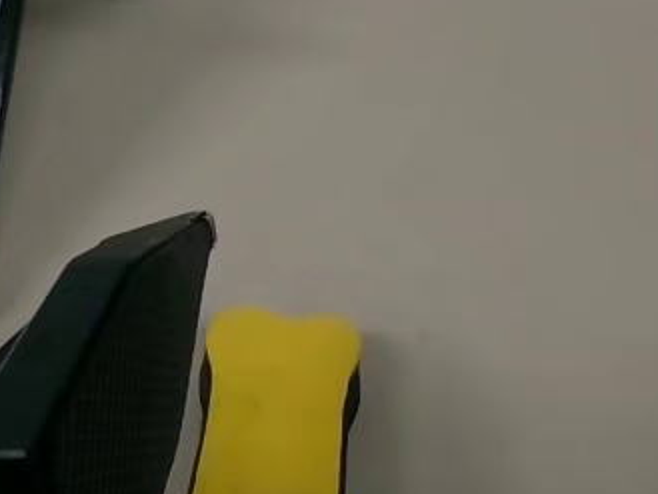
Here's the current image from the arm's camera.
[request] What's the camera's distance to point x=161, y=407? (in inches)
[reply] 3.4 inches
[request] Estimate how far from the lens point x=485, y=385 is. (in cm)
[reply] 20.0 centimeters
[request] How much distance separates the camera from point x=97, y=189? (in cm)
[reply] 22.8 centimeters
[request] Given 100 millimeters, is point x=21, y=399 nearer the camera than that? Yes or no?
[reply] yes
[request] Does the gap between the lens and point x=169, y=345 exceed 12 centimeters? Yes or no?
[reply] no
